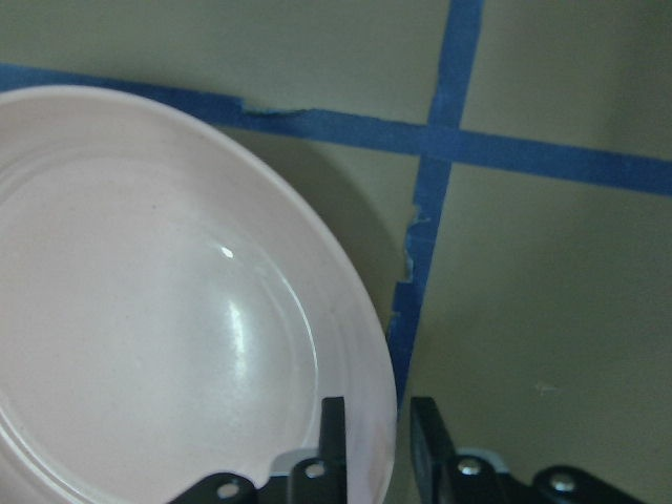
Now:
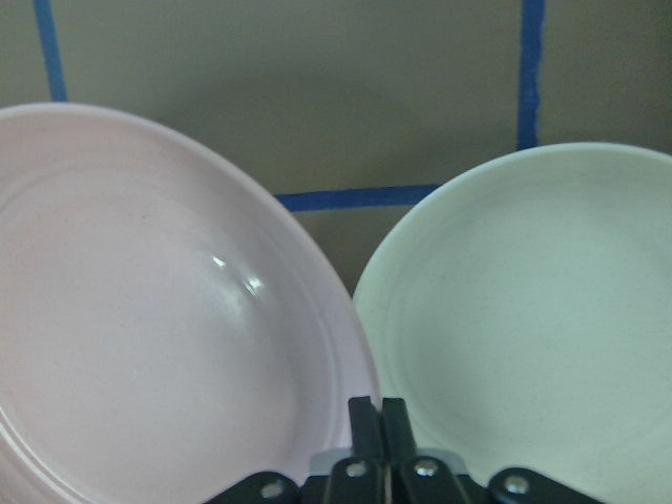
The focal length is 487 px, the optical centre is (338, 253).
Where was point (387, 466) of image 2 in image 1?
on the gripper
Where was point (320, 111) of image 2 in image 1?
out of view
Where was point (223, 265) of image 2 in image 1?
moved
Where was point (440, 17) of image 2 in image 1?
out of view
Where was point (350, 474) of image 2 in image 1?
on the gripper
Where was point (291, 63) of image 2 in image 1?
out of view
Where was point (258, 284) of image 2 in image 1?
moved
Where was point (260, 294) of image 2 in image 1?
moved
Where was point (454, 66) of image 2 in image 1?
out of view
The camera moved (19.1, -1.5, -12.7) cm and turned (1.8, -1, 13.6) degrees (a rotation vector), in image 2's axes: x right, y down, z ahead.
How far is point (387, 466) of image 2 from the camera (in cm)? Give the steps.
In image 1: it moves with the camera, so can't triangulate
Depth by eye ≈ 12.6 cm
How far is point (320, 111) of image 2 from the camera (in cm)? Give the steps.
In image 1: out of view, so can't triangulate
Depth by eye ≈ 24.0 cm
